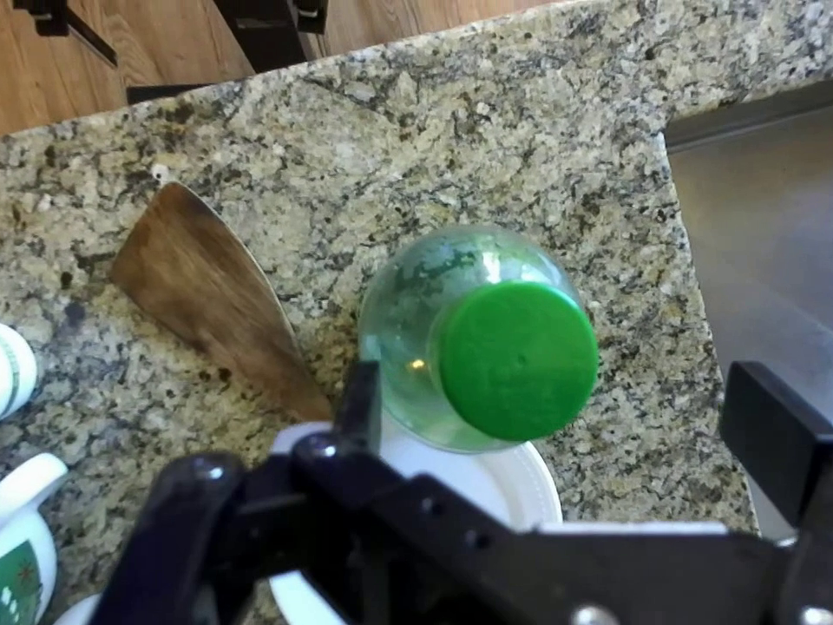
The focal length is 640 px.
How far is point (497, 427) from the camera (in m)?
0.161
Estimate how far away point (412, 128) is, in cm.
40.5
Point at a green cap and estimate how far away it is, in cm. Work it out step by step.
Location: (516, 337)
Edges: (509, 281), (526, 440)
Span in pixels = sqrt((526 - 509)**2 + (440 - 281)**2) = 160 px
Real span ~ 4.1 cm
Distance from the camera = focal length * real span / span in pixels = 640 * 4.1 / 160 = 16.4 cm
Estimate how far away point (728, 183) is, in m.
0.590
